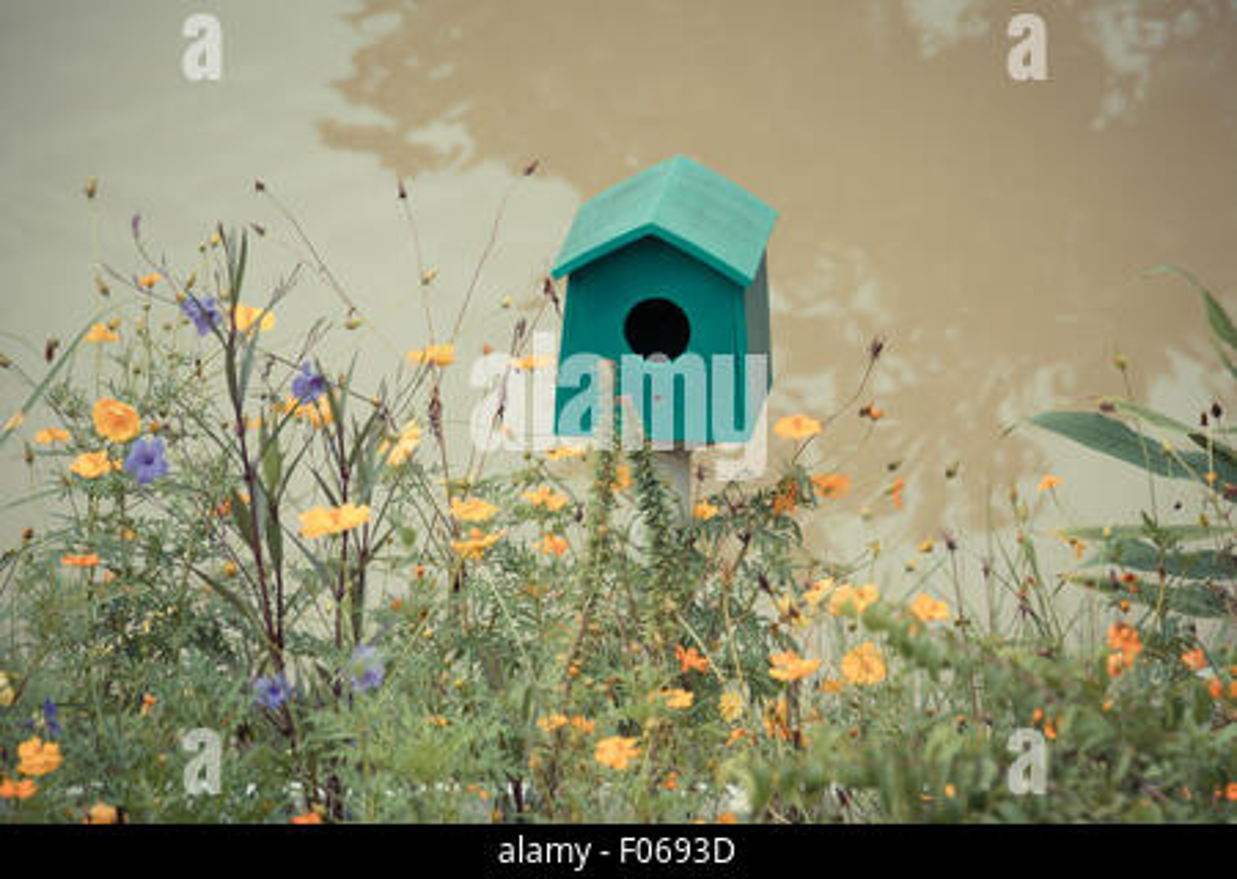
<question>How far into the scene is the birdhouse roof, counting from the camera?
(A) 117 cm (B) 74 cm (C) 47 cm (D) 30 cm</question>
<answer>(A)</answer>
